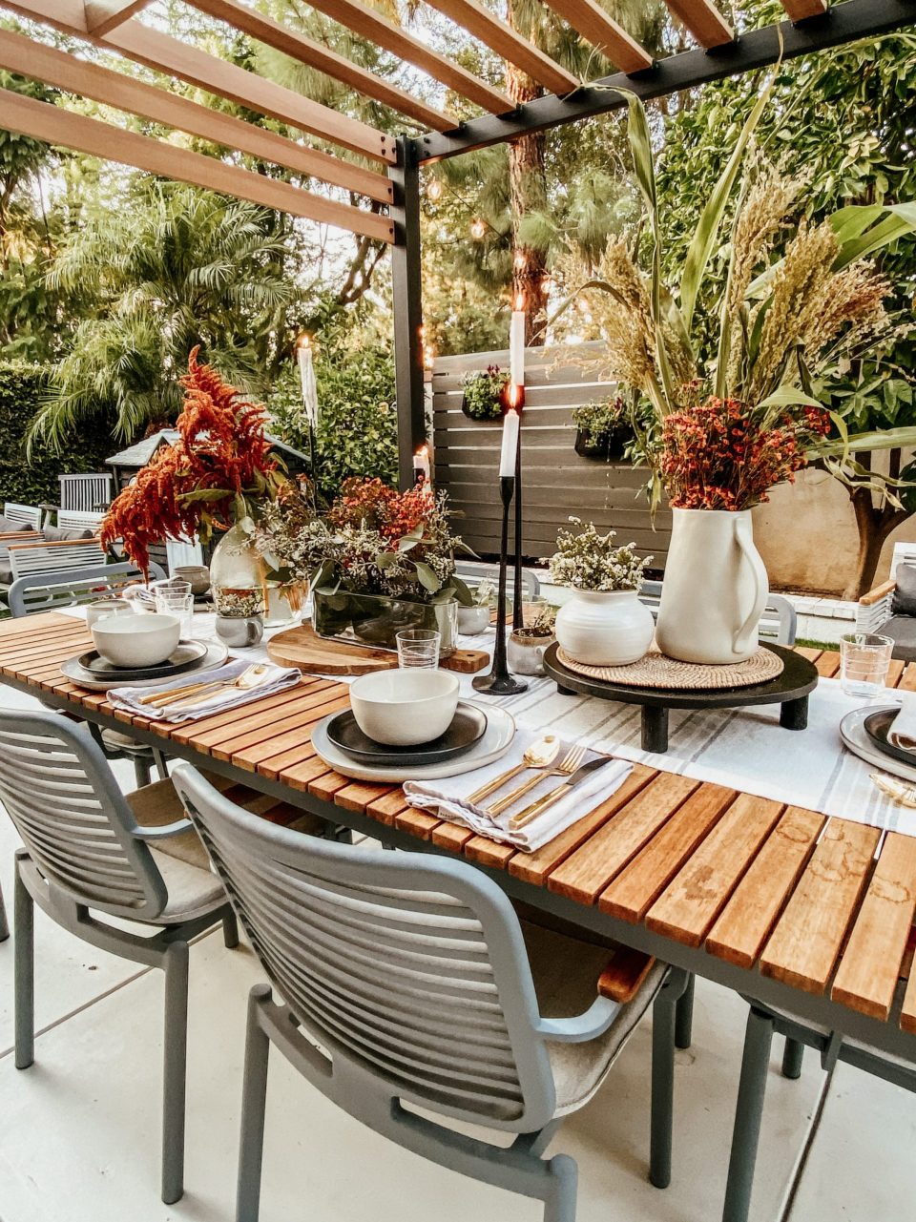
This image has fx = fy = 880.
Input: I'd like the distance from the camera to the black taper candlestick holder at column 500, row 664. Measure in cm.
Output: That's 145 cm.
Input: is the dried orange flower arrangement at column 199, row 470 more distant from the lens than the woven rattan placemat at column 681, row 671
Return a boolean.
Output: True
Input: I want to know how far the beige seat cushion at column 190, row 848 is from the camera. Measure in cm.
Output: About 144 cm from the camera.
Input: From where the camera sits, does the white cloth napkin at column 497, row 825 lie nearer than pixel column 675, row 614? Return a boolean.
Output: True
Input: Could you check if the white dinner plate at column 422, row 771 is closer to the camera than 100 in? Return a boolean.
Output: True
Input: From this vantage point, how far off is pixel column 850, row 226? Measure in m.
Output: Close to 1.26 m.
